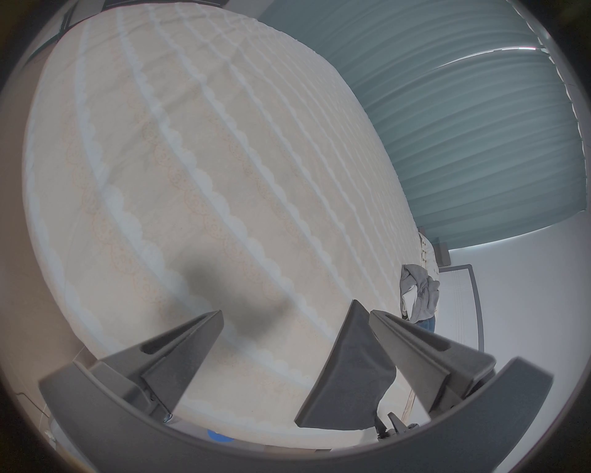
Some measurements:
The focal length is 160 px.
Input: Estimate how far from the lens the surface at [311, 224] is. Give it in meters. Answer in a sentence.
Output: The depth is 0.230 meters.
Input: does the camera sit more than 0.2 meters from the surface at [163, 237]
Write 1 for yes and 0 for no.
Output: 0
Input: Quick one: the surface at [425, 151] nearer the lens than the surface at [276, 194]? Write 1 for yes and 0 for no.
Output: 0
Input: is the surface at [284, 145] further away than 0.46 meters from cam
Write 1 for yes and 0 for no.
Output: 0
